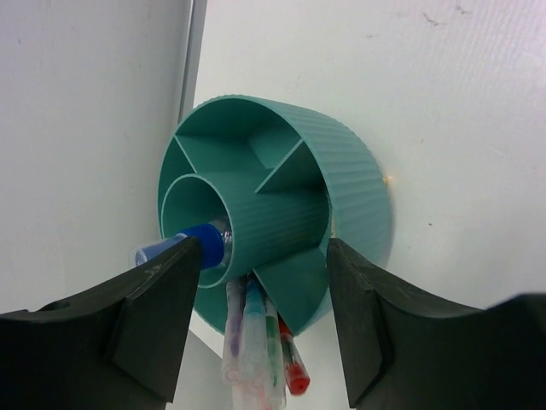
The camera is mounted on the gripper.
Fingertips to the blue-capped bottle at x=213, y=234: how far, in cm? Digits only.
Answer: 3.2
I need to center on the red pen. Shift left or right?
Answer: right
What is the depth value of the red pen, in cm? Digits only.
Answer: 14.1
